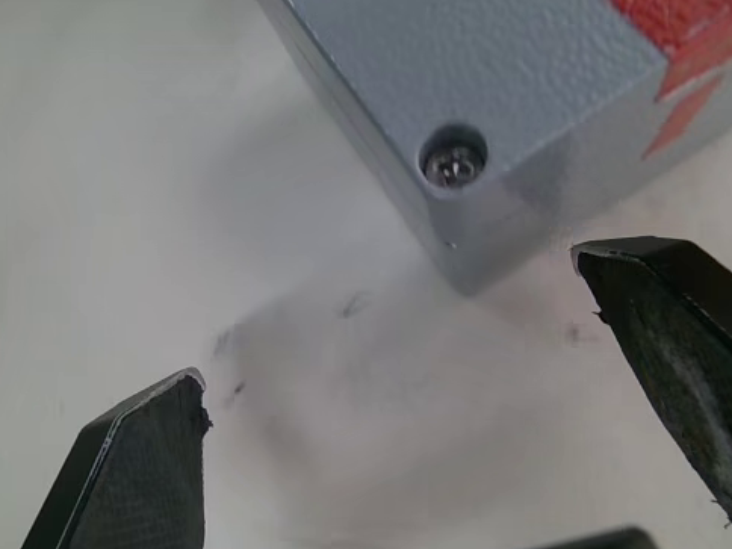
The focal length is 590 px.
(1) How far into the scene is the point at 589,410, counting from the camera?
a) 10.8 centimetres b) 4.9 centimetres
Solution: a) 10.8 centimetres
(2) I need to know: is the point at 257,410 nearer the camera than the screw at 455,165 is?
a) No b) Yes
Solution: a) No
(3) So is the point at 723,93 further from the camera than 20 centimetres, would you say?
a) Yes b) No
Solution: b) No
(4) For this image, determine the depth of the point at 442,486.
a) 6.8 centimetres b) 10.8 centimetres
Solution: b) 10.8 centimetres
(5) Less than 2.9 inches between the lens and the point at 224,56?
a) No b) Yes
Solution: a) No
